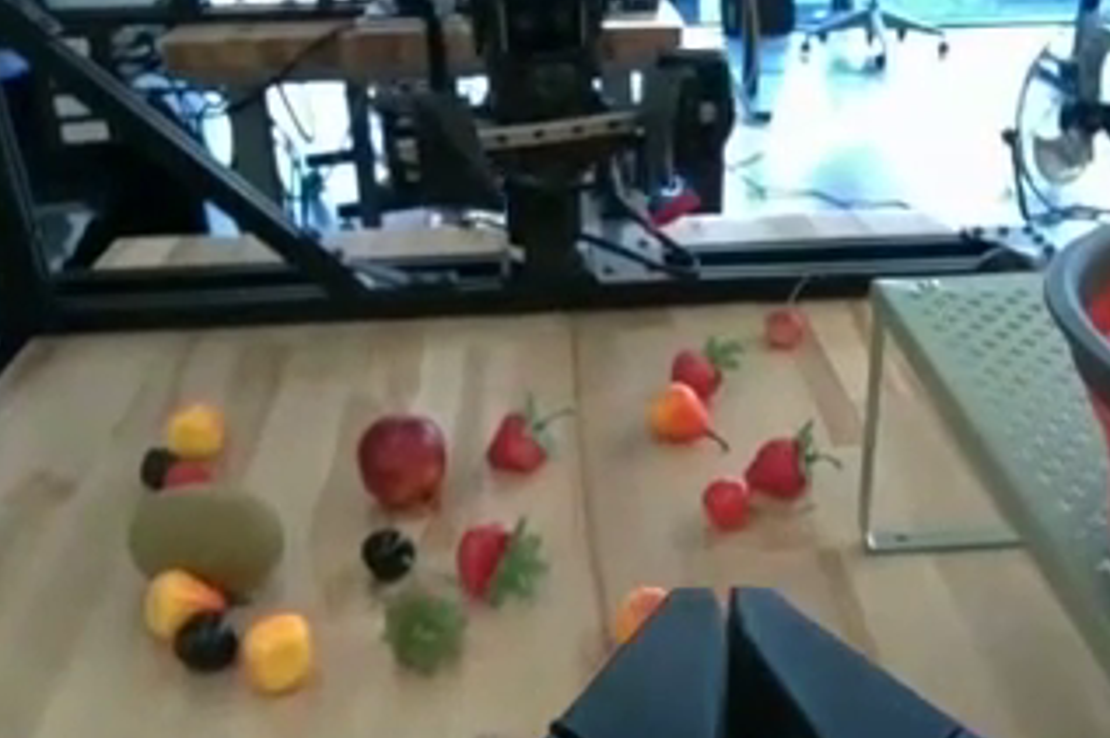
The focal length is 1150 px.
1. With a barrier placed midway between the dark round fruit at pixel (x=390, y=550) and the kiwi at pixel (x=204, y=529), which side of it in the image, right or left, would the arm reach to grab the kiwi?
left
2. Moving sideways, through which edge could the kiwi leave the frame after the shorter trip: left or right?
left
